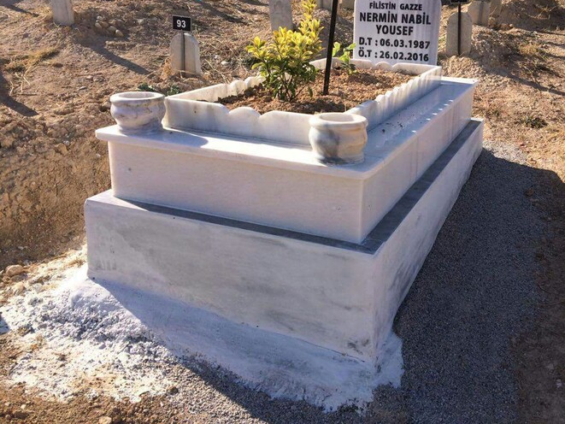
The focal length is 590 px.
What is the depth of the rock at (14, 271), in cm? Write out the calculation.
Edges: (4, 274), (24, 268)
Actual size ≈ 16.8 cm
Apparent size = √((24 - 4)² + (274 - 268)²) = 21 px
Depth = focal length × actual size / apparent size = 590 × 16.8 / 21 = 472.0 cm
